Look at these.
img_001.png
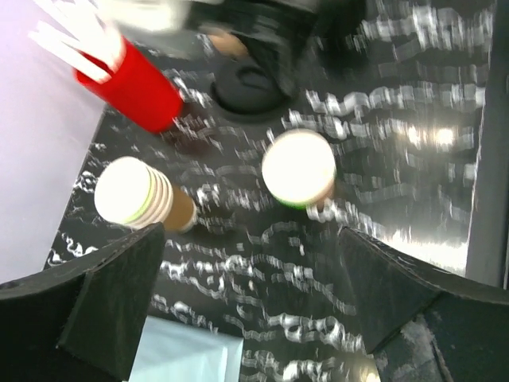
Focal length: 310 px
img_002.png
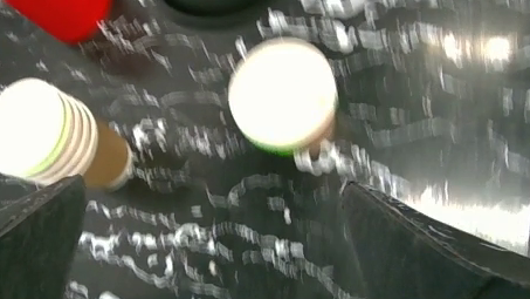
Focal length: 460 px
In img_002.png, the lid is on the left.
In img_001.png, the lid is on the left.
